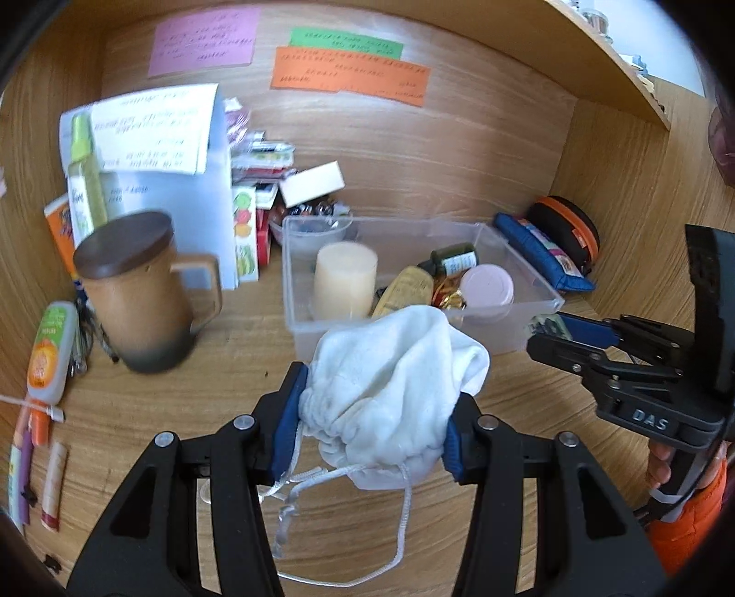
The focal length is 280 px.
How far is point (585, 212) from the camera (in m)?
0.382
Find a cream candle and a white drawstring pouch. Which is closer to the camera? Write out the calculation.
Cream candle: pixel (345, 266), depth ≈ 23.3 cm
White drawstring pouch: pixel (386, 382), depth ≈ 9.6 cm
Compare the depths: 9.6 < 23.3
Answer: white drawstring pouch
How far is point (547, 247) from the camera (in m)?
0.376
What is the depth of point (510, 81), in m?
0.310
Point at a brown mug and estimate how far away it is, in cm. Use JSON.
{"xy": [128, 264], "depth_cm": 12.8}
